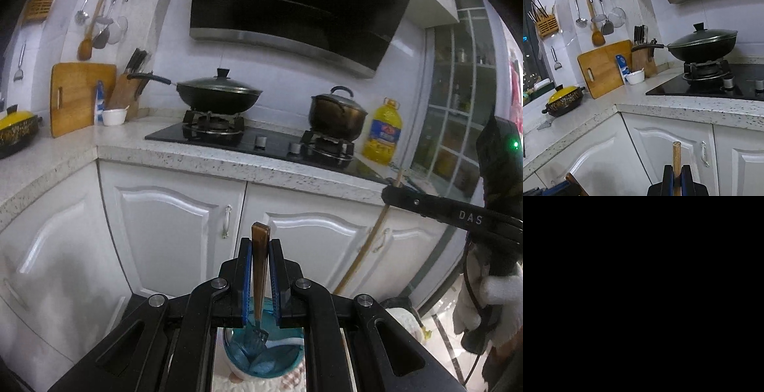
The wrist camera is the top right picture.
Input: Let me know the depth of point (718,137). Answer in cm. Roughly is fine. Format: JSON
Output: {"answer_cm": 44}
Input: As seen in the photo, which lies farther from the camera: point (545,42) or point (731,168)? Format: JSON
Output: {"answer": "point (545,42)"}
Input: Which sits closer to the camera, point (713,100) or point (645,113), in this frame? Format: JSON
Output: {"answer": "point (713,100)"}
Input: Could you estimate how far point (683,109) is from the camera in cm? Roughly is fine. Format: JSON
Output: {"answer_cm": 46}
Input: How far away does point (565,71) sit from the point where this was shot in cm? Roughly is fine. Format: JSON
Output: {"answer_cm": 112}
